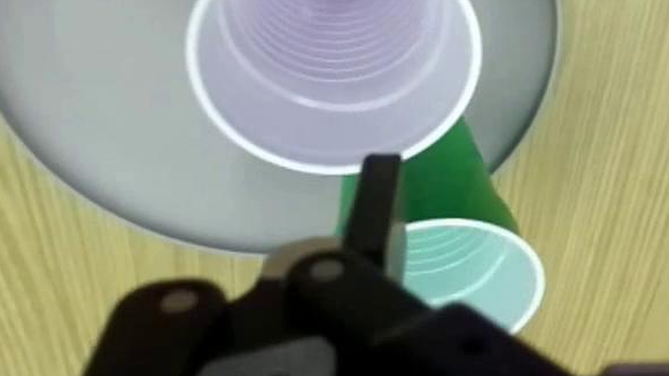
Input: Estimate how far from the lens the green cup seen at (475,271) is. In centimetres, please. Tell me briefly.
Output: Roughly 39.2 cm from the viewpoint.
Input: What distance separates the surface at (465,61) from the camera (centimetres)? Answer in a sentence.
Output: It's 27.3 cm away.
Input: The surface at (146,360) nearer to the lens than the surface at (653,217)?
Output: Yes
